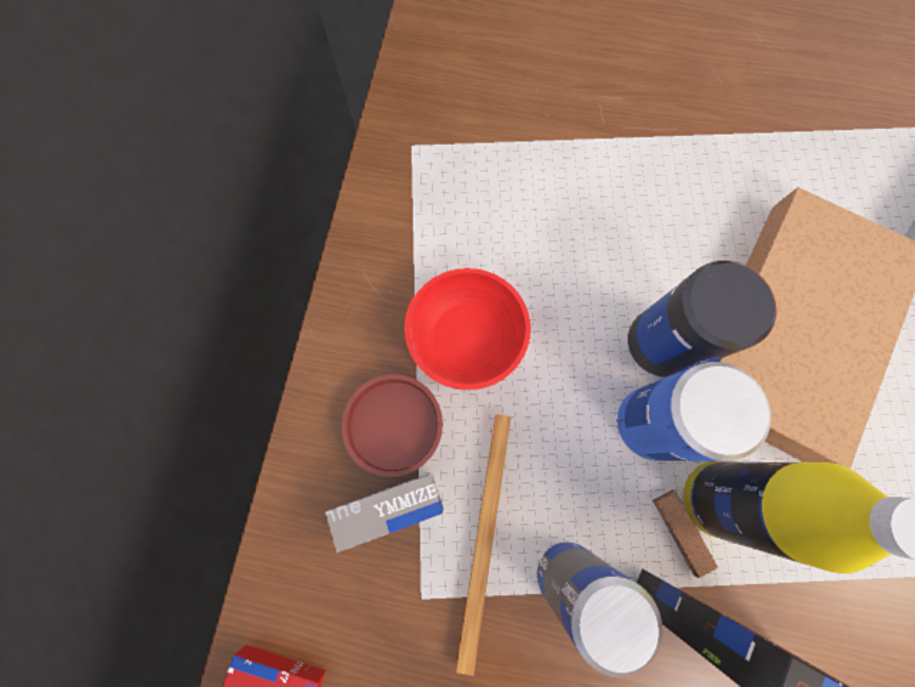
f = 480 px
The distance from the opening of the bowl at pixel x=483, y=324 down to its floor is 34 mm.
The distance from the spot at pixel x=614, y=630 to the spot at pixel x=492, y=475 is 157 mm.
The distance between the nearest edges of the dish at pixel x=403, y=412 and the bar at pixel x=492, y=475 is 44 mm.
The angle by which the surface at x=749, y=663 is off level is 90°.
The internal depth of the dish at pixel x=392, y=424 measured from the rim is 13 mm.
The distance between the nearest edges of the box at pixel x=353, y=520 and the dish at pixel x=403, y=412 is 6 mm.
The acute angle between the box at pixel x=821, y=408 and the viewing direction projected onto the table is 30°.
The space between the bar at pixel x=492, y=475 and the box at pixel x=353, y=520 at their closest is 31 mm.
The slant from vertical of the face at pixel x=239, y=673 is 90°.
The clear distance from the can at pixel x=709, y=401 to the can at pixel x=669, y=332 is 10 mm.
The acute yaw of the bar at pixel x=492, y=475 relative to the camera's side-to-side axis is 80°.
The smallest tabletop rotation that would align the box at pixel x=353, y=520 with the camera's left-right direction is 19°.
